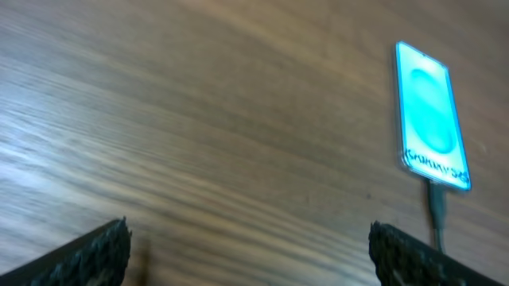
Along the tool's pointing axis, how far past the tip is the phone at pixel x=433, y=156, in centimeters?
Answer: 11.4 cm
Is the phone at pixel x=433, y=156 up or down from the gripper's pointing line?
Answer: down
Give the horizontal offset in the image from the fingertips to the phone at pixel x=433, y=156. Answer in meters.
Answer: 0.148 m to the right
